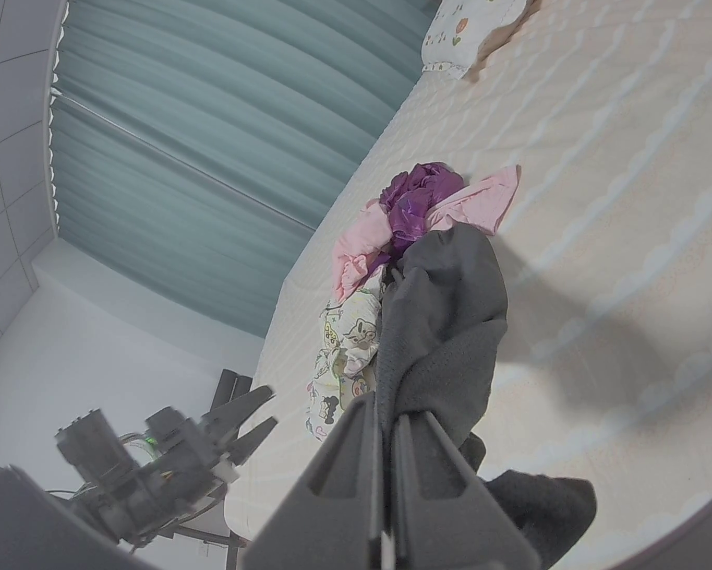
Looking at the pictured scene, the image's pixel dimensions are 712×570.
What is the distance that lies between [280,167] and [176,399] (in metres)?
2.455

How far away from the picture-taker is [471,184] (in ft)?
1.177

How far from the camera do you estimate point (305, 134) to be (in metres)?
1.495

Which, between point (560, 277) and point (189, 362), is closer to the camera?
point (560, 277)

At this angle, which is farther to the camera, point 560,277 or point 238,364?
point 238,364

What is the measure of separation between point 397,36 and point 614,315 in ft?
5.440

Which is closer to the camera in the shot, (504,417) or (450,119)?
(504,417)

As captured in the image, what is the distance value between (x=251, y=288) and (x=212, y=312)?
2.231 ft

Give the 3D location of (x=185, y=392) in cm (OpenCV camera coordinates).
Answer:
(-175.7, 113.2, 247.5)

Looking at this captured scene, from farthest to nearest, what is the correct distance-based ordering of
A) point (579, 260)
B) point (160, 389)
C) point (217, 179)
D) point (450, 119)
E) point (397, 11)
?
point (160, 389) → point (217, 179) → point (397, 11) → point (450, 119) → point (579, 260)

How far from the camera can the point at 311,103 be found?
4.454ft

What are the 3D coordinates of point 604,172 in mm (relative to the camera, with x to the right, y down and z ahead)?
(230, -99, 175)

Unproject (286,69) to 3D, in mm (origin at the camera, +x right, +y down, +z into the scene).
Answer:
(-420, -1189, 1216)

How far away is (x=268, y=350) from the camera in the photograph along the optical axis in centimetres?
131.9

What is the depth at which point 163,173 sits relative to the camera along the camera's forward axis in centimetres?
166.1

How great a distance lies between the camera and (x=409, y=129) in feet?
2.539

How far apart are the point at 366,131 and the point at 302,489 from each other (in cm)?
171.7

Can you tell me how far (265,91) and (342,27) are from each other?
1.879 ft

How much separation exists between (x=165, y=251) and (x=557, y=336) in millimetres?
2779

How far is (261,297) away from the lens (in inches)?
100.90

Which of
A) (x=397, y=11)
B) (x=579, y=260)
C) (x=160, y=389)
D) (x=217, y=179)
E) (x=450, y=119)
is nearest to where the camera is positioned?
(x=579, y=260)

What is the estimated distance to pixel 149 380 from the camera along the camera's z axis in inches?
91.71

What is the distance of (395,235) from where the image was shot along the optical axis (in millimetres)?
406
